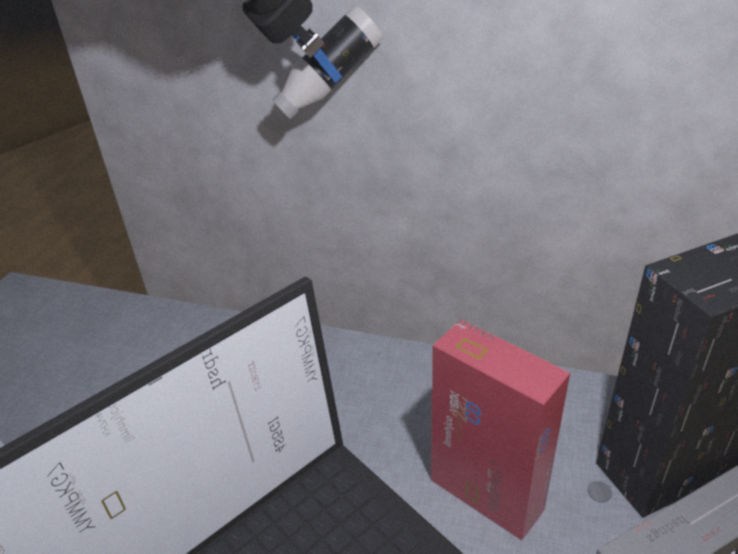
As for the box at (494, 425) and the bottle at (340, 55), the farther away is the bottle.
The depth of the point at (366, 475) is 59.2 cm.
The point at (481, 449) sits 52.2 cm from the camera.
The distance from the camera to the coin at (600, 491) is 57.9 cm.
